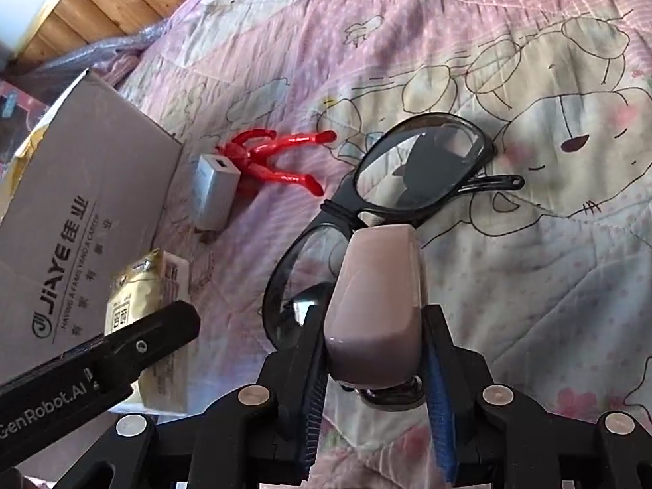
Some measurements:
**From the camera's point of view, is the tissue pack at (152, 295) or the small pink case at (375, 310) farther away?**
The tissue pack.

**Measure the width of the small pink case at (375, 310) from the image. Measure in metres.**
0.026 metres.

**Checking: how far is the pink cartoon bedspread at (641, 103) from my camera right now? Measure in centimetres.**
15.8 centimetres.

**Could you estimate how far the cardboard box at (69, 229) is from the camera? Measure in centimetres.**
23.4 centimetres.

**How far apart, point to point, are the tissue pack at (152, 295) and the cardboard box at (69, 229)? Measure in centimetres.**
13.8 centimetres.

